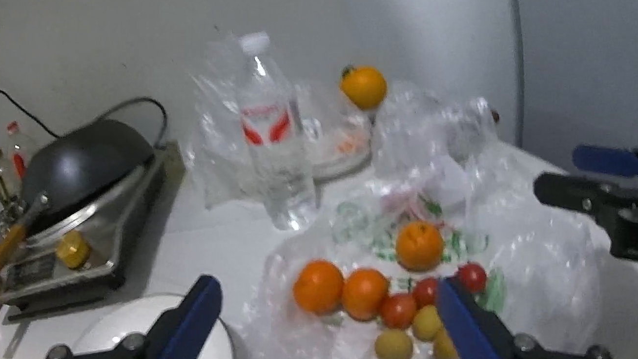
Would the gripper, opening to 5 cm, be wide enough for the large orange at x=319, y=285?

Yes

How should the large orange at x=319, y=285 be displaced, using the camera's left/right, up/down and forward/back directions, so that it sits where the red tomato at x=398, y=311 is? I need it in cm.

5.8 cm to the right, 1.7 cm down, 1.8 cm back

